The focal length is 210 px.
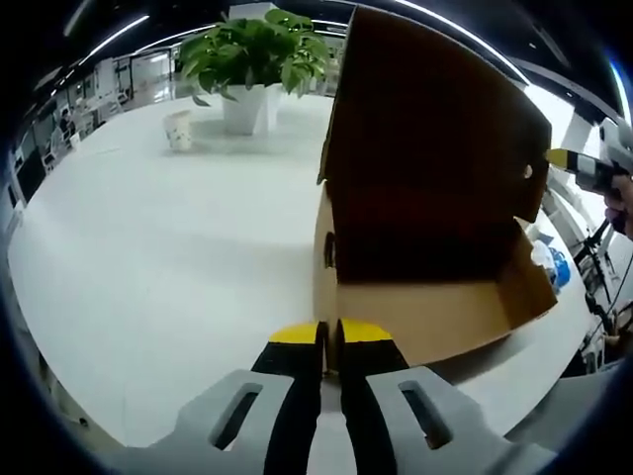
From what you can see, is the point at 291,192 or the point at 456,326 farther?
the point at 291,192

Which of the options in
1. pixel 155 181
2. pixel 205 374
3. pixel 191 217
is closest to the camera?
pixel 205 374

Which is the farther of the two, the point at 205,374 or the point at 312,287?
the point at 312,287

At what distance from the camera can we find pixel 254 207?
0.28 metres

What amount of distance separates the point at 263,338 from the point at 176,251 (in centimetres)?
14.9

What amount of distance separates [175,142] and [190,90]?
0.471 feet

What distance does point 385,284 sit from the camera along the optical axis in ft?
0.67

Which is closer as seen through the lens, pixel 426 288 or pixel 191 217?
pixel 426 288

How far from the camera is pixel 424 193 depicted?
177mm

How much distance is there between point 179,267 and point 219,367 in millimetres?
121

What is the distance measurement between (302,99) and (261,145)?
0.51m

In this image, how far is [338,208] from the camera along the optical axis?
186 mm

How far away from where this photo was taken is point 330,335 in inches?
4.01

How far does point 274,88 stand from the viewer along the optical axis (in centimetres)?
37.7

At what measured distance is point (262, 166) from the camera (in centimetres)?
35.1

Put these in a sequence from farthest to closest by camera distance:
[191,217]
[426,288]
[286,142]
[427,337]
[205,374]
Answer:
[286,142] > [191,217] > [426,288] > [427,337] > [205,374]

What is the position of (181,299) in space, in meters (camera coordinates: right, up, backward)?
(-0.149, -0.073, -0.171)

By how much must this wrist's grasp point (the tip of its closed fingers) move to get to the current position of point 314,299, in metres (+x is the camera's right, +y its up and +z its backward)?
(-0.009, -0.019, -0.074)

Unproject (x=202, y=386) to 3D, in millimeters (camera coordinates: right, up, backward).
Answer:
(-108, -137, -120)

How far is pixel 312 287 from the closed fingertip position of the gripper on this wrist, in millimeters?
86

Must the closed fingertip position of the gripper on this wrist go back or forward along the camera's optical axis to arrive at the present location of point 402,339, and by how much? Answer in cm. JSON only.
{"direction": "forward", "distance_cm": 3.9}

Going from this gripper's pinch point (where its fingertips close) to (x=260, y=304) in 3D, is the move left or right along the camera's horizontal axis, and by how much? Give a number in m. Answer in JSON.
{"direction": "left", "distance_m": 0.061}

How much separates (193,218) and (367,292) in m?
0.24

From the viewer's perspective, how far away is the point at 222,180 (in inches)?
12.15

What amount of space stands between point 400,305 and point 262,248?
0.16 m

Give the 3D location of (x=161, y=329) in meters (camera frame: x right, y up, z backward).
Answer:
(-0.164, -0.100, -0.143)

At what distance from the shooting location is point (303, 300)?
7.80 inches
